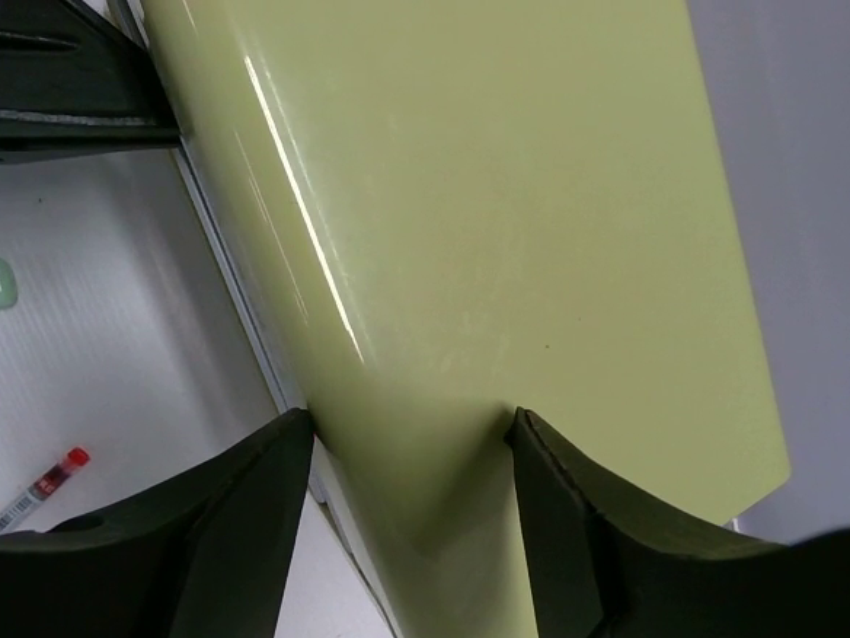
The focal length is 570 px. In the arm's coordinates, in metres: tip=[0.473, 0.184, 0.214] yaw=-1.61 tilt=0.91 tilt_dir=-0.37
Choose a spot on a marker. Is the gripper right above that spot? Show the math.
Marker: at (45, 487)
Where the gripper would land: (411, 421)
Offset right in the picture ≈ -0.122 m
Offset up in the picture ≈ -0.057 m
Picture right, in the arm's axes = (cos(yaw), sin(yaw)) = (cos(-1.61), sin(-1.61)) = (-0.039, -0.999)
Picture up, in the arm's axes = (-sin(yaw), cos(yaw)) = (0.999, -0.039)
Move = offset right · picture right + offset up · picture up = -0.122 · (-0.039, -0.999) + (-0.057) · (0.999, -0.039) = (-0.052, 0.124) m
Target = tip + move = (0.473, 0.184) + (-0.052, 0.124) = (0.421, 0.308) m
Length of the move = √((-0.052)² + 0.124²) = 0.134 m
Lined up (within 0.02 m)? 0.134 ≥ 0.02, so no
